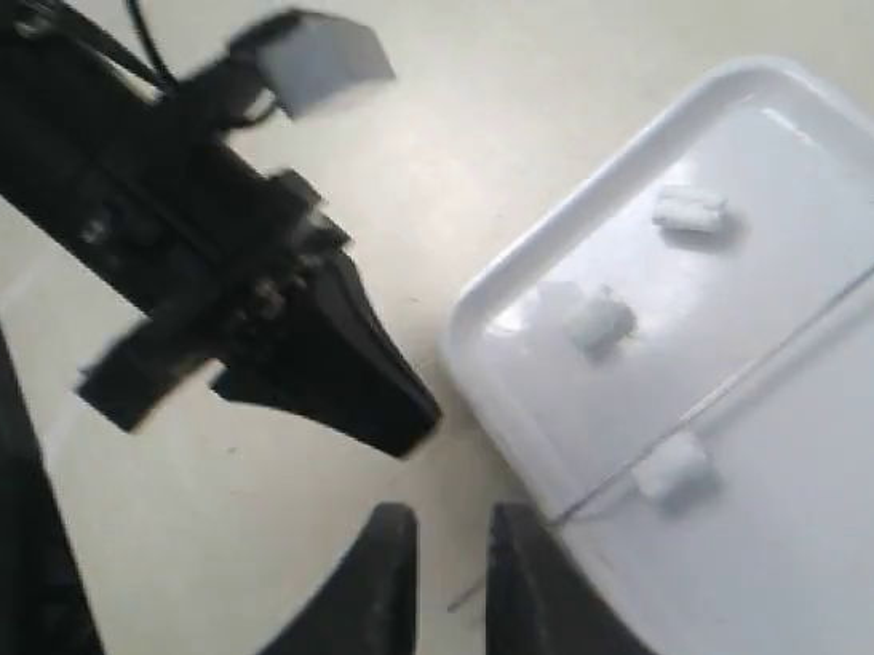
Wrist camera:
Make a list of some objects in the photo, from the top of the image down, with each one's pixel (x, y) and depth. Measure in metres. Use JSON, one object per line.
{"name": "small white block", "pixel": [668, 213], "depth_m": 0.331}
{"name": "small white block", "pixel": [679, 464], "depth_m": 0.312}

